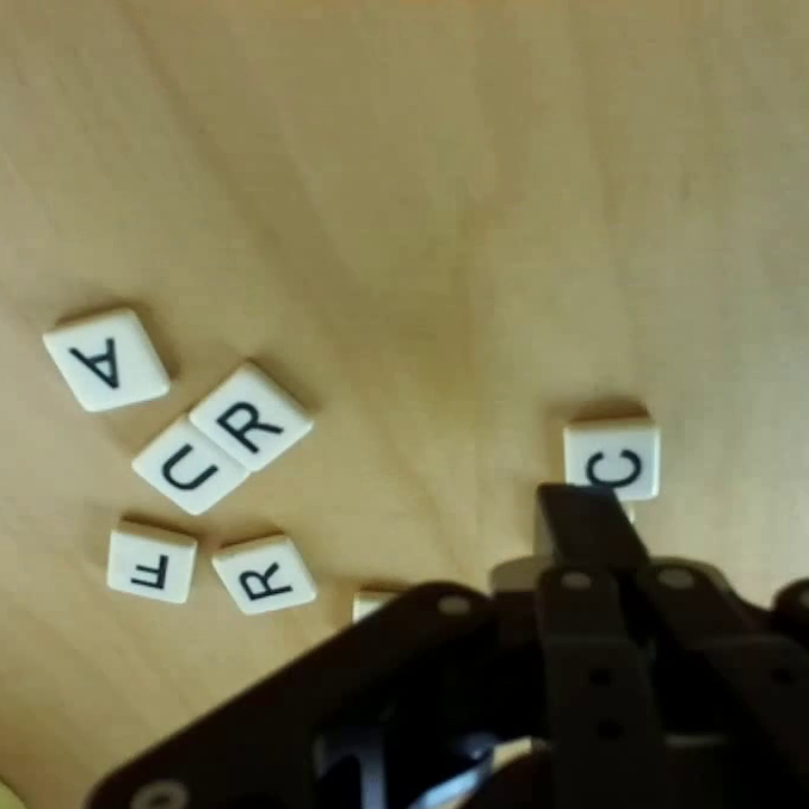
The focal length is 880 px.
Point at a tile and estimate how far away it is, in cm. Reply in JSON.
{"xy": [107, 358], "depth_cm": 17.0}
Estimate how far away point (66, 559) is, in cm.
20.6
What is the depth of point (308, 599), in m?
0.202
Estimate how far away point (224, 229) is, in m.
0.158
